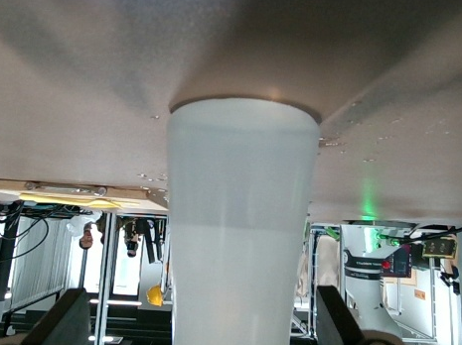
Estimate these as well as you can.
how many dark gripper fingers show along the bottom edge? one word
Two
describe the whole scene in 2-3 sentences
The image is upside down, so the brownish-grey tabletop fills the top, with a frosted translucent container standing on it in the middle. Small clear droplets or specks are scattered on the table, and a green glow shows on the right near a white piece of equipment. Metal frames, cables and people are visible in the background, with dark gripper fingers at the bottom edge.
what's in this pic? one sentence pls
An upside-down view of a frosted, translucent cup-like container on a brownish-grey tabletop, with a cluttered workspace behind it.
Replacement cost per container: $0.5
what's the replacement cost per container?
$0.5 per container
am i left of the point at 241,240
yes
